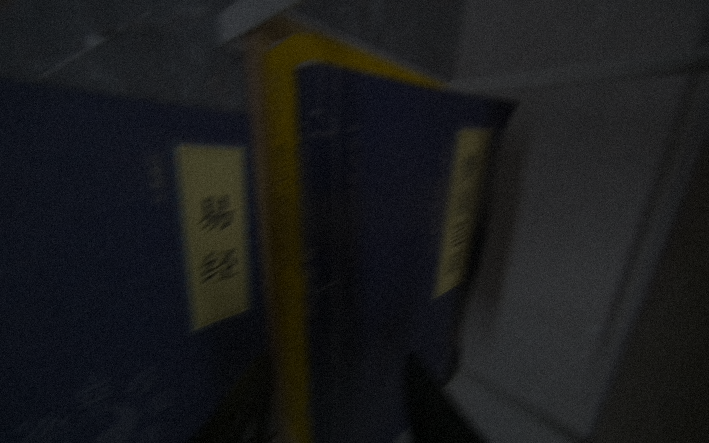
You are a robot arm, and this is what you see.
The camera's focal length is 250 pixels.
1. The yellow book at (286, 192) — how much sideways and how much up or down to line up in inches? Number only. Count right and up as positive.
-0.9, 1.8
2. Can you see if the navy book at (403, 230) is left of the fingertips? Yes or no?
No
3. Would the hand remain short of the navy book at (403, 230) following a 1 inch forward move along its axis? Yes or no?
Yes
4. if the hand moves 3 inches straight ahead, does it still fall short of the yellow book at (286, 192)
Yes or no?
No
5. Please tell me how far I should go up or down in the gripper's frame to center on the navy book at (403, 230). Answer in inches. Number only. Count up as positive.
1.2
